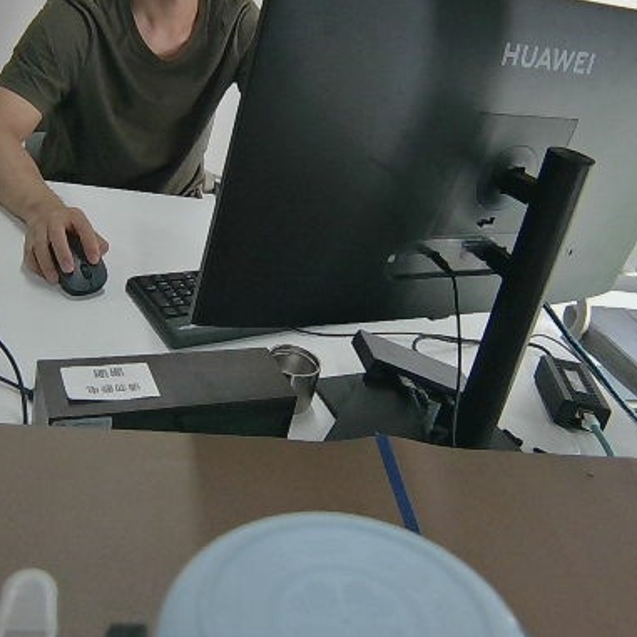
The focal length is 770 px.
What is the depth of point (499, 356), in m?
0.694
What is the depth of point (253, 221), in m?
0.624
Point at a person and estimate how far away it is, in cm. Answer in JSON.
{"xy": [131, 72], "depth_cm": 134.6}
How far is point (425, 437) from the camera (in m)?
0.736
